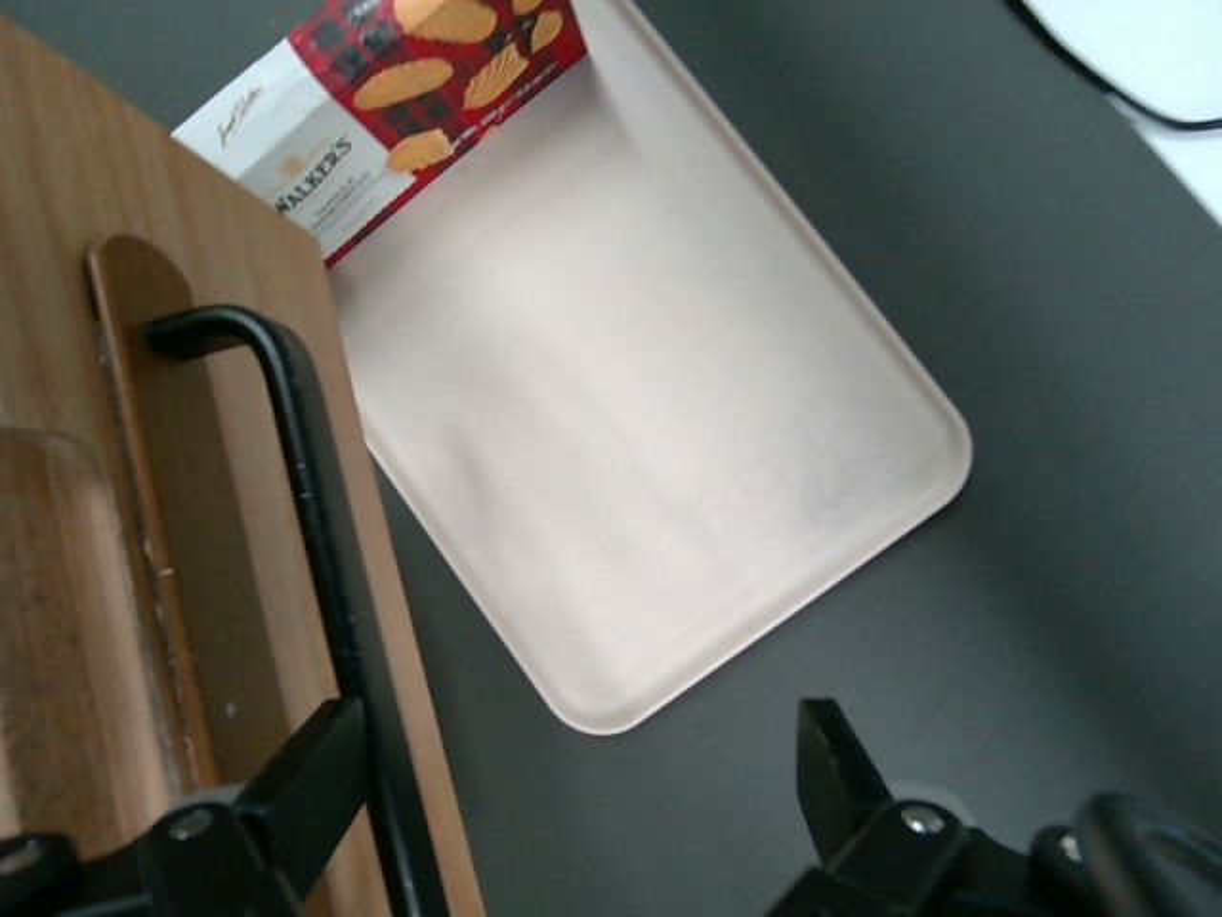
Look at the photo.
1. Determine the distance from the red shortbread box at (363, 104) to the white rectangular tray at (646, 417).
21.0 centimeters
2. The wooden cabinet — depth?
14.5 centimeters
